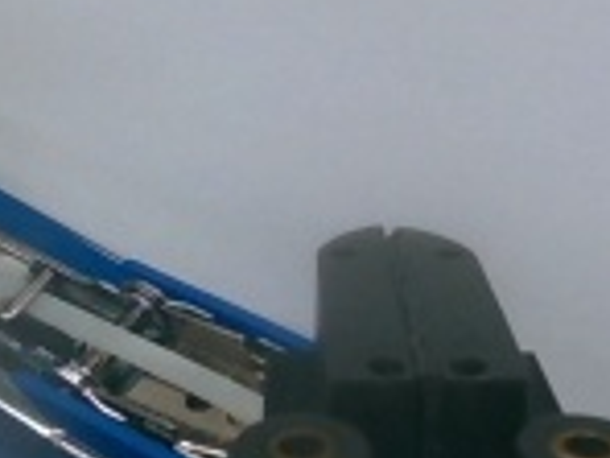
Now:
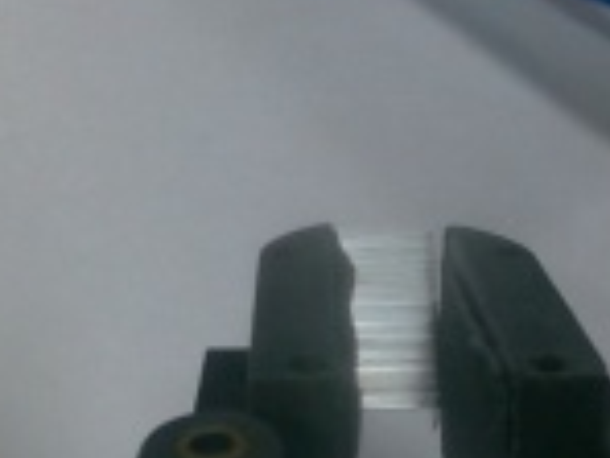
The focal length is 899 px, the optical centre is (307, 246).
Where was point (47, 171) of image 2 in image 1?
out of view
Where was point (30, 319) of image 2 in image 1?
out of view
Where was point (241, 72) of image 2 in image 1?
out of view
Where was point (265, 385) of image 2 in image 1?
on the gripper
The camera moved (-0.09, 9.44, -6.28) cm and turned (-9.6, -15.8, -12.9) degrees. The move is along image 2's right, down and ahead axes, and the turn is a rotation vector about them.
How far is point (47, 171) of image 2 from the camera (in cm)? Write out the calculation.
Match in image 1: out of view, so can't triangulate
Estimated depth ≈ 16.9 cm
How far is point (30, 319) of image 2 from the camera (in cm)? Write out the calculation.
Match in image 1: out of view, so can't triangulate
Estimated depth ≈ 15.1 cm
